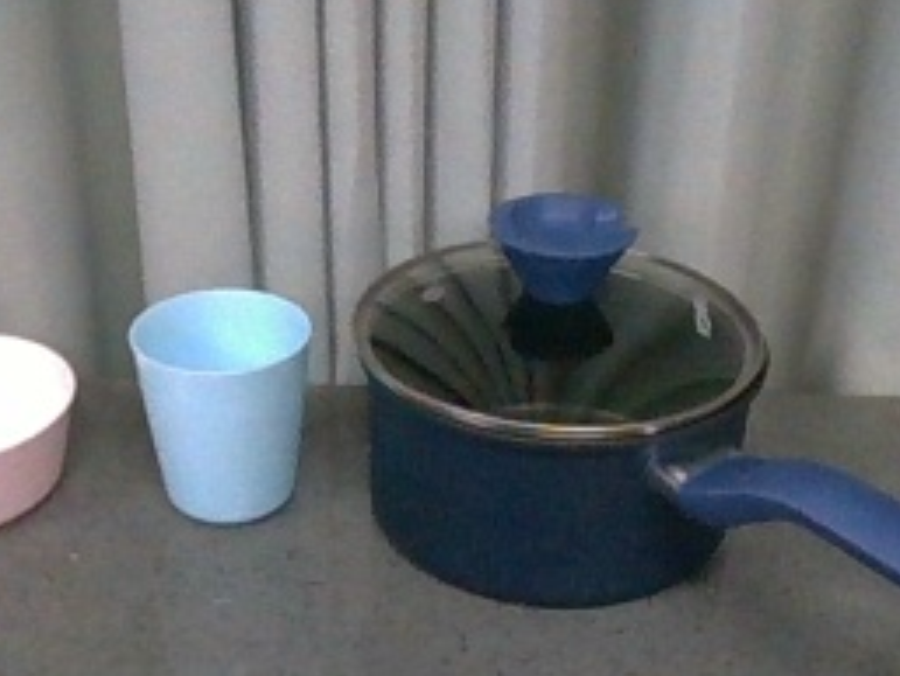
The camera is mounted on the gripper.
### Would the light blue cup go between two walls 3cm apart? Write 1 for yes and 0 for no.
0

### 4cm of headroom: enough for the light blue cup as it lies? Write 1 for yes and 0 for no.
0

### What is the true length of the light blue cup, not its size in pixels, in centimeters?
The estimate for the length of the light blue cup is 10.7cm.

